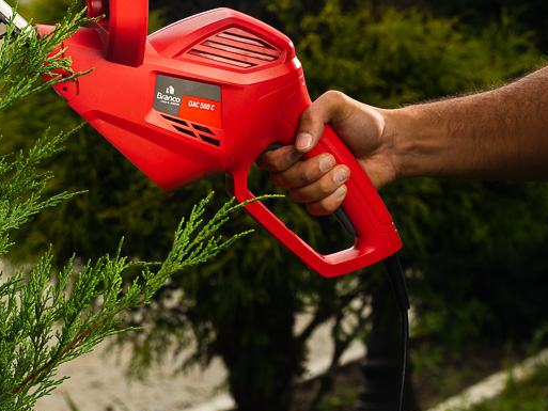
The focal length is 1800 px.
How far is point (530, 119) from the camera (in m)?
2.148
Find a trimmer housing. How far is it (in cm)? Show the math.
Pixel: (204, 100)
Endpoints: (89, 3), (388, 254)
Size in pixels = sqrt((388 - 89)^2 + (254 - 3)^2) = 390 px
True size ≈ 42.8 cm
Depth = focal length * true size / size in pixels = 1800 * 42.8 / 390 = 197.5 cm
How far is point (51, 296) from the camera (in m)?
1.646
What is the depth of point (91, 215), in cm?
293.7
